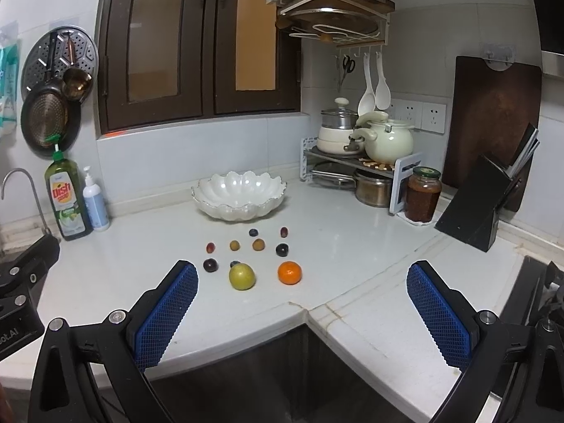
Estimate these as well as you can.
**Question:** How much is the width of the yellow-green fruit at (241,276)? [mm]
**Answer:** around 48 mm

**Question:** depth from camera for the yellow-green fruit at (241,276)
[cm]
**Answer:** around 42.3 cm

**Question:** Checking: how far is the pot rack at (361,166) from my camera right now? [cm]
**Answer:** around 75.9 cm

